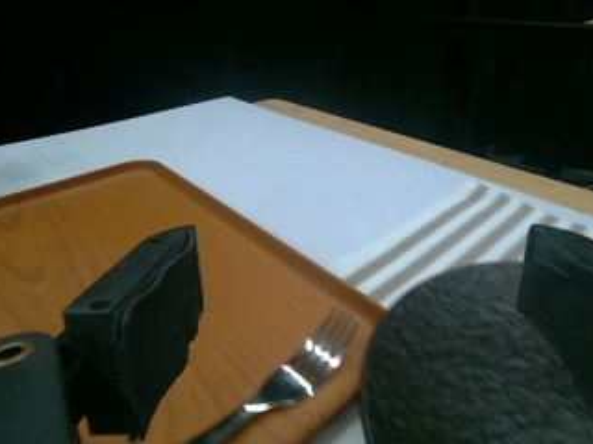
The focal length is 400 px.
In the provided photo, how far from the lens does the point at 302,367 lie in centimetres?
22.4

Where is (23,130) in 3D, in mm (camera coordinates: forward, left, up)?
(755, 490, 165)

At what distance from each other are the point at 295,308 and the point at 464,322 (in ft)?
0.346

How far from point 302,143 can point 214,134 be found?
13.4 cm

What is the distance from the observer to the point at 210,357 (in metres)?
0.235

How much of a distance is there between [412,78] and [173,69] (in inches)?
37.13

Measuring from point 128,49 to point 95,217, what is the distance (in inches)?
22.72

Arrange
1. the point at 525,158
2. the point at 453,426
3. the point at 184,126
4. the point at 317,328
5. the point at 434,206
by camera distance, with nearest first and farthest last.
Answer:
the point at 453,426, the point at 317,328, the point at 434,206, the point at 184,126, the point at 525,158

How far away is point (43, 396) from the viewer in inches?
2.04

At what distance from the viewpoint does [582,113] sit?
1595mm

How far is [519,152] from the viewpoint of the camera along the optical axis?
1850 millimetres

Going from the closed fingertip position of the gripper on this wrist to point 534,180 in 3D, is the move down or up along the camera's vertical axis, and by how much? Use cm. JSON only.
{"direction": "up", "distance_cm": 5.4}

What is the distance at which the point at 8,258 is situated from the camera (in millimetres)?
333

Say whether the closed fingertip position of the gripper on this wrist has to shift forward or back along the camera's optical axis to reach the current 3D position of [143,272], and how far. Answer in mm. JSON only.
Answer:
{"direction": "back", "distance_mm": 36}

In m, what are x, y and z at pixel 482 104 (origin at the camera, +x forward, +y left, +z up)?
(1.720, -0.823, 0.519)

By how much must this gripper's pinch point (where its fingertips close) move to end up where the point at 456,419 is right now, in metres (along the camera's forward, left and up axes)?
(0.070, -0.058, -0.085)

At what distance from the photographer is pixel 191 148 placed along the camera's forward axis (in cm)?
53.0

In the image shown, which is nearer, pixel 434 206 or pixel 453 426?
pixel 453 426

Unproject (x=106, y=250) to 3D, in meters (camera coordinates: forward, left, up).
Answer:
(0.338, 0.154, -0.023)

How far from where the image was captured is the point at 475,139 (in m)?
1.788

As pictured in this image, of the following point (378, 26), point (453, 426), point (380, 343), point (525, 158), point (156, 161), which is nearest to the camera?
point (453, 426)

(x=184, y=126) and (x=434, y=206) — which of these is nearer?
(x=434, y=206)

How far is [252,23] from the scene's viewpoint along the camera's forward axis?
101.2 cm

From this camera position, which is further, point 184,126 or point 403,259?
point 184,126

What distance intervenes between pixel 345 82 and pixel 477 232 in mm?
1353

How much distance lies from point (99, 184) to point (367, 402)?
0.379 m

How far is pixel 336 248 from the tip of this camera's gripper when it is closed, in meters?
0.216
